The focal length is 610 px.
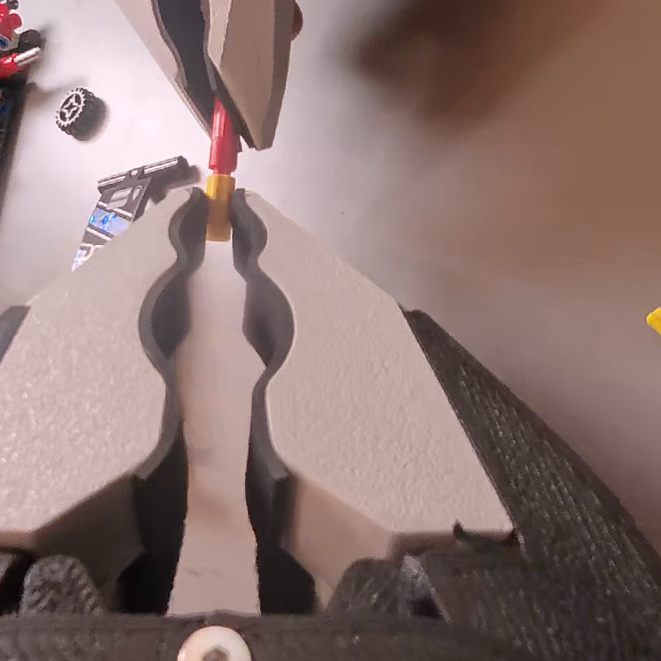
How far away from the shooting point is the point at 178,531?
0.18 m

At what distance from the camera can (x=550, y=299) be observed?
0.15 meters

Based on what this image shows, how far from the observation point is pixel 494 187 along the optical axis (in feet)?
0.54

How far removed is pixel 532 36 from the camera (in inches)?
6.57

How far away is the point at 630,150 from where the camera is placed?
152mm

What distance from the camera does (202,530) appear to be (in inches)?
7.00

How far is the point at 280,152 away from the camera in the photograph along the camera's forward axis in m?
0.19

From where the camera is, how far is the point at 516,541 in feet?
0.24

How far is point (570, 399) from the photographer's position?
148 millimetres
